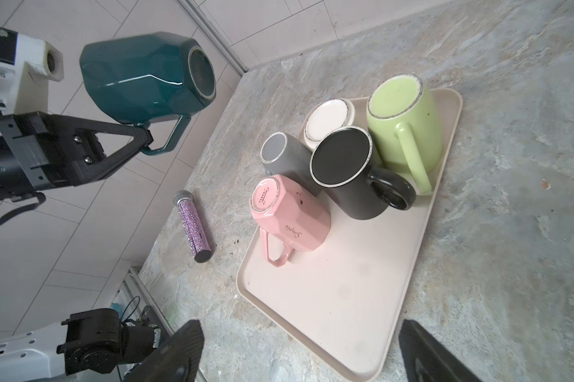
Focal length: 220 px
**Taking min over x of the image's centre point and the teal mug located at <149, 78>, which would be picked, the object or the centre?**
The object.

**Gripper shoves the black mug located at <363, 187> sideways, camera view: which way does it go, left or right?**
Right.

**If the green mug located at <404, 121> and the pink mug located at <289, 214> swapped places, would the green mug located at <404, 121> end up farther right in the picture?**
No.

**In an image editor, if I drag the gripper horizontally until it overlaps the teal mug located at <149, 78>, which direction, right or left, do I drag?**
Left.

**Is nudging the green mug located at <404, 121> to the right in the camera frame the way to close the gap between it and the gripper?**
No.

